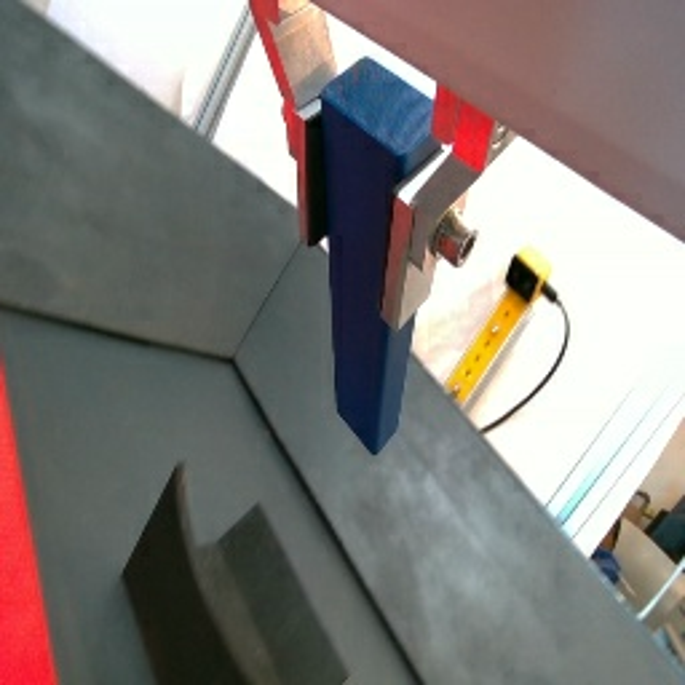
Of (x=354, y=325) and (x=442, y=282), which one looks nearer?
(x=354, y=325)

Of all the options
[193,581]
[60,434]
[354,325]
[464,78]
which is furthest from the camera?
[60,434]

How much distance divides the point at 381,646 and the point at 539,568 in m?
0.18

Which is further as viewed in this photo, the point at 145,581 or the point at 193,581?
the point at 145,581

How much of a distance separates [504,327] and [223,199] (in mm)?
397

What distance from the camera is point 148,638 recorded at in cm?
25.1

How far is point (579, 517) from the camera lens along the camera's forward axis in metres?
0.50

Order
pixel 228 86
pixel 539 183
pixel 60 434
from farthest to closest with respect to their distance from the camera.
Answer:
pixel 228 86 > pixel 539 183 > pixel 60 434

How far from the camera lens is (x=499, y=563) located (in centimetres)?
43.4

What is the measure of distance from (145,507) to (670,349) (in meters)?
0.58

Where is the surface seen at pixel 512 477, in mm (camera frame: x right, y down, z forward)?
(207, 115, 484)

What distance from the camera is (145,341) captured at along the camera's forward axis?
0.46 meters

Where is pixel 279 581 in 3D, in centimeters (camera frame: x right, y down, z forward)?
(-4.1, 13.4, 31.6)

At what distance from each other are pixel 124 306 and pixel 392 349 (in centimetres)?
36.7

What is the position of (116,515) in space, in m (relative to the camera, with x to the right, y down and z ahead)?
(-0.156, 0.091, 0.297)

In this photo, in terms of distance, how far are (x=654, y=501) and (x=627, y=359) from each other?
4.55m

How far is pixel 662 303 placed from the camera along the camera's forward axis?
1.698ft

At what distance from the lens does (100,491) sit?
0.987 feet

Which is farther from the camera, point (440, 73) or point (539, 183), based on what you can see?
point (539, 183)

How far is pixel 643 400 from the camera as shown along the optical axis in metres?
0.50

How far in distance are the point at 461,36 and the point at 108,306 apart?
1.413 ft

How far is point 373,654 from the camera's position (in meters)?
0.38

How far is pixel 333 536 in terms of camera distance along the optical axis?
1.489 feet
